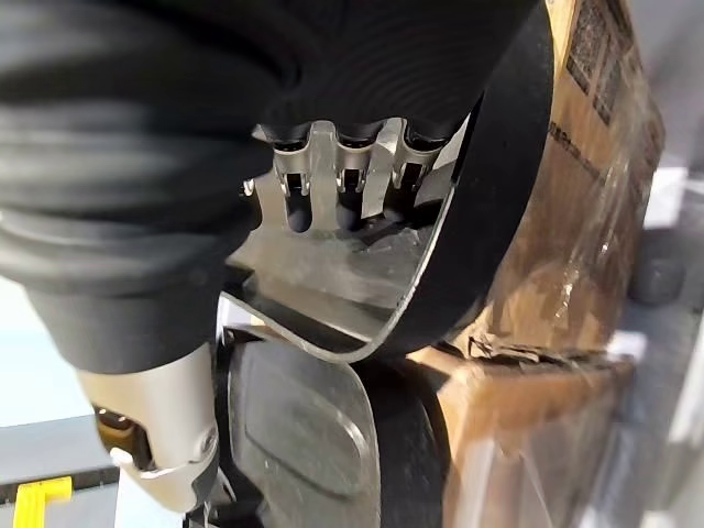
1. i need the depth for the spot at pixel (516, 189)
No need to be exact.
11cm.
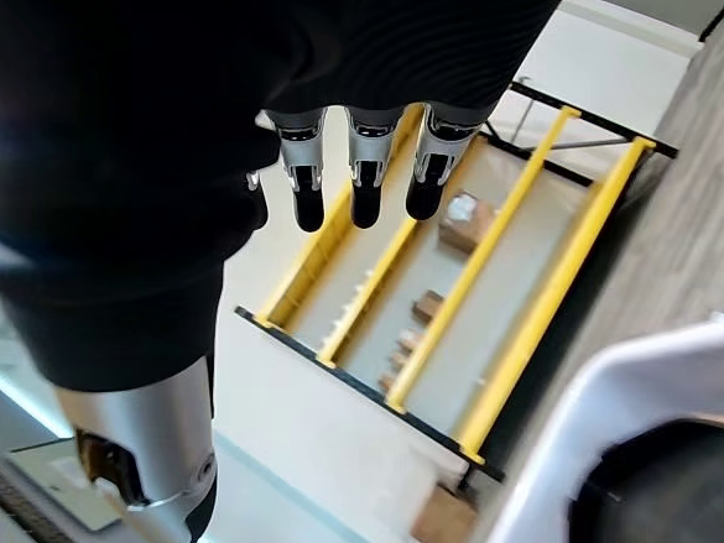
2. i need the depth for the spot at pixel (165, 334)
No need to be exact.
8cm.
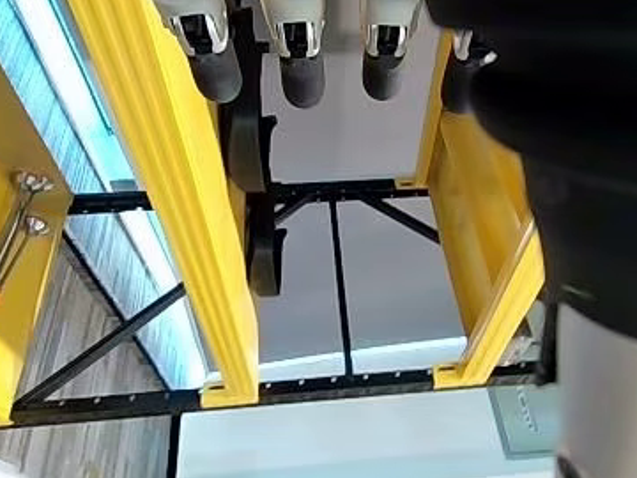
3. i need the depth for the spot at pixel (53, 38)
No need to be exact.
130cm.
